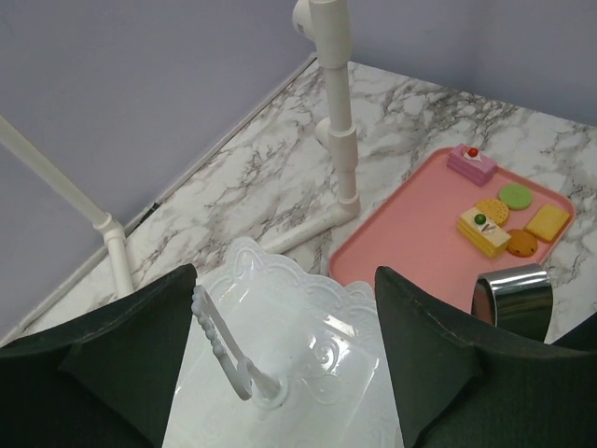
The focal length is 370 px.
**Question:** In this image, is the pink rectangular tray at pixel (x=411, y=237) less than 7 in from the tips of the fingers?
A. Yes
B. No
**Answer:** B.

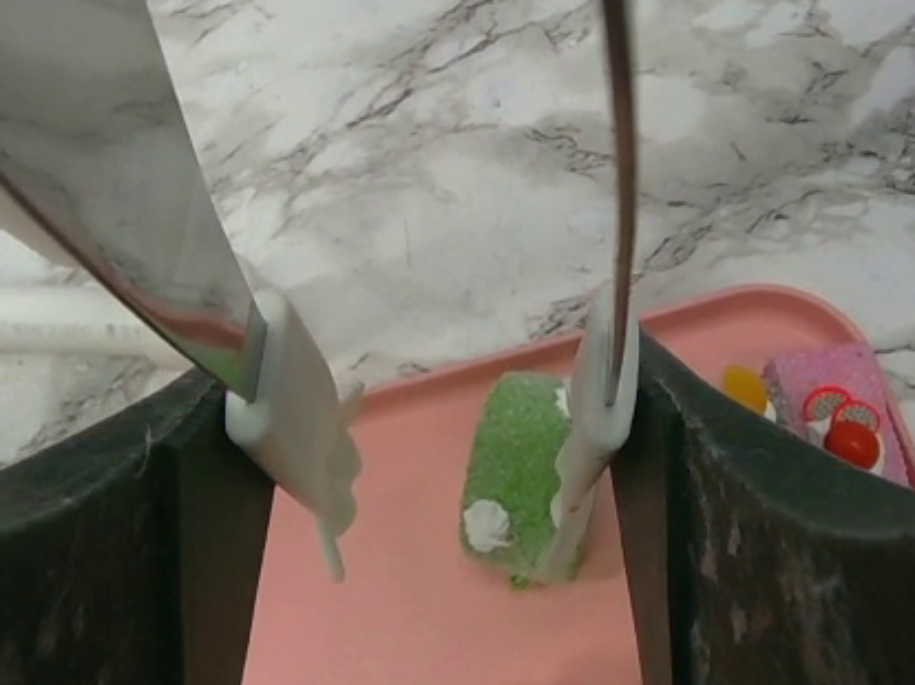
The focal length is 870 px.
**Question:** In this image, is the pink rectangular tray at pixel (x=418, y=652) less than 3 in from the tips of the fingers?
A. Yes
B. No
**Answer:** B.

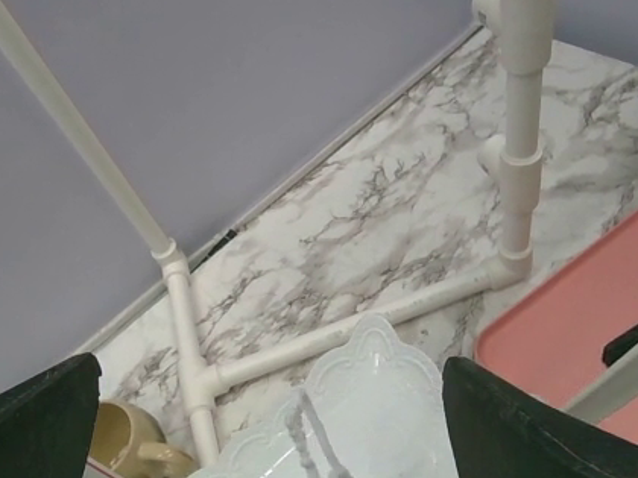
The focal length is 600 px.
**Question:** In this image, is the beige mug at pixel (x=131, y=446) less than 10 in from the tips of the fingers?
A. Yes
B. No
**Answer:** B.

